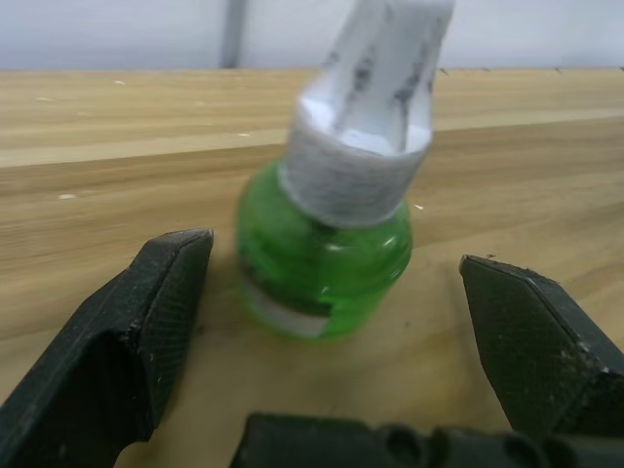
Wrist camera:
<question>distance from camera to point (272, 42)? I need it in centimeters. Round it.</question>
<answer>21</answer>
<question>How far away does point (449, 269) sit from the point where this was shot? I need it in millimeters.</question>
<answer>129</answer>
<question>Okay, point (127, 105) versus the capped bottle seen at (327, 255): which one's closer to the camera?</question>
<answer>capped bottle seen at (327, 255)</answer>
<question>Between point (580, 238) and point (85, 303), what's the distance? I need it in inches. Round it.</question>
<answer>7</answer>
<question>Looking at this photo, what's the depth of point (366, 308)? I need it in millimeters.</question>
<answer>92</answer>
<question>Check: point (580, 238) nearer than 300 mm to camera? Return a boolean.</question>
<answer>true</answer>
